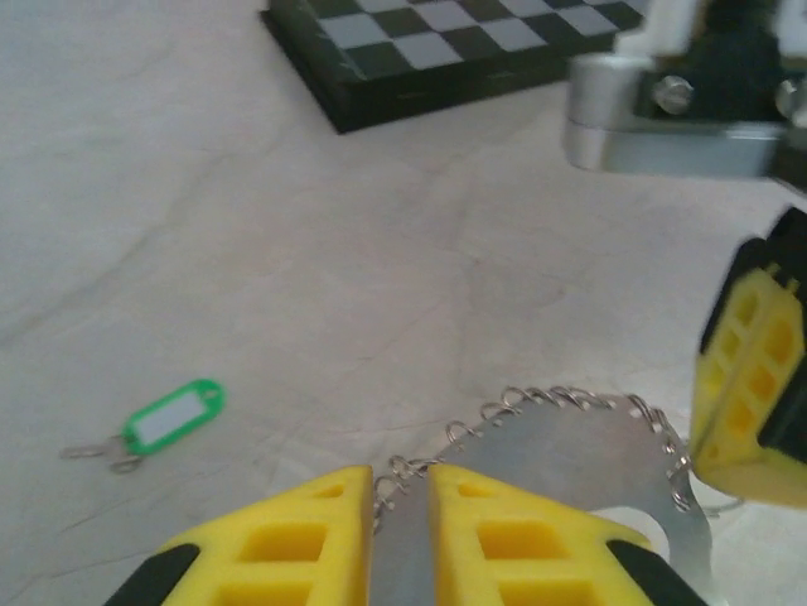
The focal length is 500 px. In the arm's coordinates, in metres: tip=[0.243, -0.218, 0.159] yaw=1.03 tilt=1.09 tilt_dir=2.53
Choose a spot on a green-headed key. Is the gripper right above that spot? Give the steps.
Green-headed key: at (170, 421)
Going straight down, the gripper lands at: (357, 587)
Error right in the image ≈ -0.091 m
Error up in the image ≈ 0.069 m
Image right, in the arm's axes = (cos(yaw), sin(yaw)) = (cos(1.03), sin(1.03)) = (0.515, 0.857)
Image up, in the arm's axes = (-sin(yaw), cos(yaw)) = (-0.857, 0.515)
Move = error right * image right + error up * image up = -0.091 * (0.515, 0.857) + 0.069 * (-0.857, 0.515) = (-0.106, -0.042) m
Goal = tip + move = (0.243, -0.218) + (-0.106, -0.042) = (0.137, -0.260) m
Length of the move = sqrt((-0.106)^2 + (-0.042)^2) = 0.114 m
Lined up (within 0.02 m)? 0.114 >= 0.02, so no
